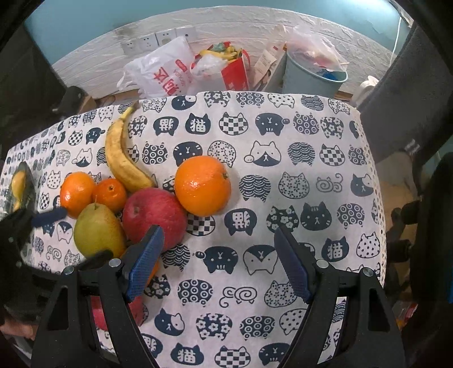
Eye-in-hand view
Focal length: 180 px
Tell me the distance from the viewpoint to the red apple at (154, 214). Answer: Roughly 152mm.
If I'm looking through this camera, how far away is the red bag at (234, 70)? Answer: It's 482mm away.
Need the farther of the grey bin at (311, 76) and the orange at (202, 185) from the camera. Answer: the grey bin
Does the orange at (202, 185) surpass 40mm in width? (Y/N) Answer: Y
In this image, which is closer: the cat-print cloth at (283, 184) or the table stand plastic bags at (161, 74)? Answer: The cat-print cloth is closest.
